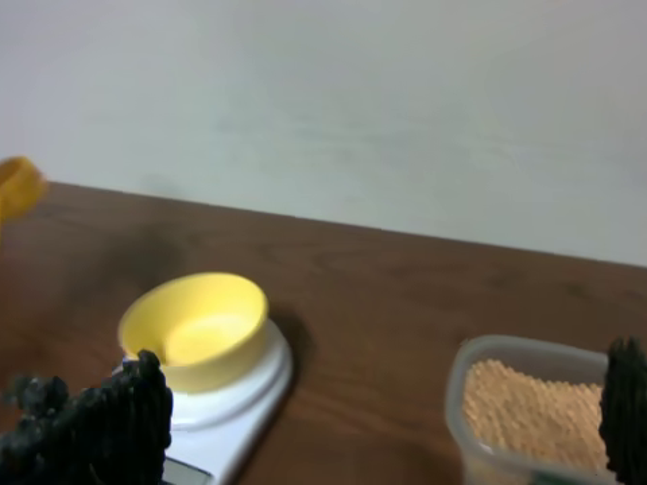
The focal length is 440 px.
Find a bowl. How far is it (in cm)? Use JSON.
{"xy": [194, 321], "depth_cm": 42.3}
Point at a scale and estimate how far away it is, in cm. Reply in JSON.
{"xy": [221, 416], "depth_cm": 35.0}
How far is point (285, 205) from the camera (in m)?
0.703
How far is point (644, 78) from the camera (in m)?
0.494
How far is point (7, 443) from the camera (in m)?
0.064
